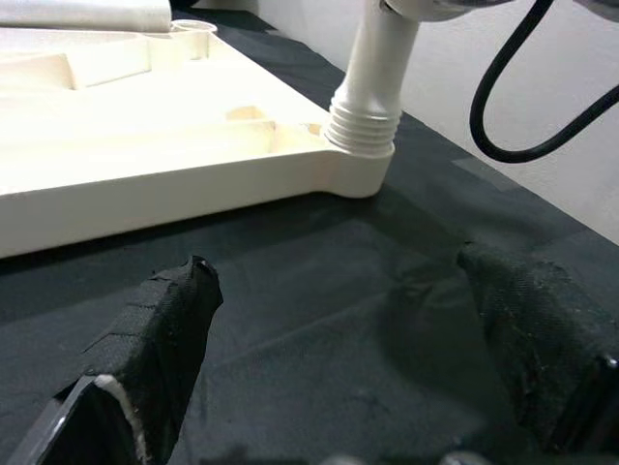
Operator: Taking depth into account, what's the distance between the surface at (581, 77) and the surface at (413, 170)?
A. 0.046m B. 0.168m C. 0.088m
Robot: B
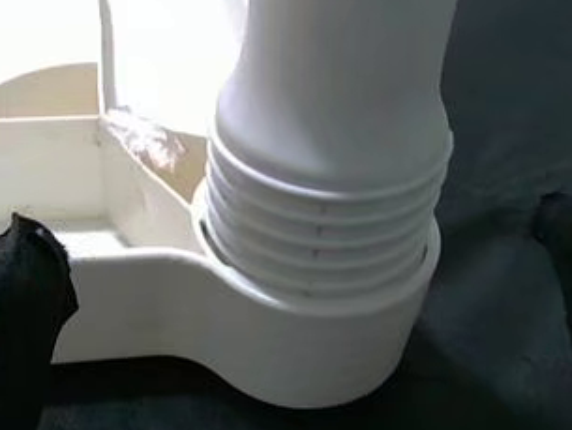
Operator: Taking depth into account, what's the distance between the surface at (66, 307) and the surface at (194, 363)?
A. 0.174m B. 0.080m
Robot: B
